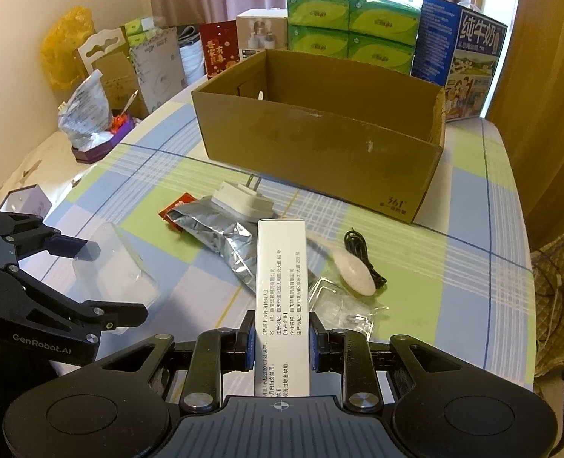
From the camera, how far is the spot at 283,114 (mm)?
317 mm
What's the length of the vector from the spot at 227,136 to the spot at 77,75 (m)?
1.351 m
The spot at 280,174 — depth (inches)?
15.8 in
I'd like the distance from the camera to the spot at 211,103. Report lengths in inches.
13.8 in
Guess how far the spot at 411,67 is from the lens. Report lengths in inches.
18.1 in
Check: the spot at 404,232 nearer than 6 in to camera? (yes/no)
No
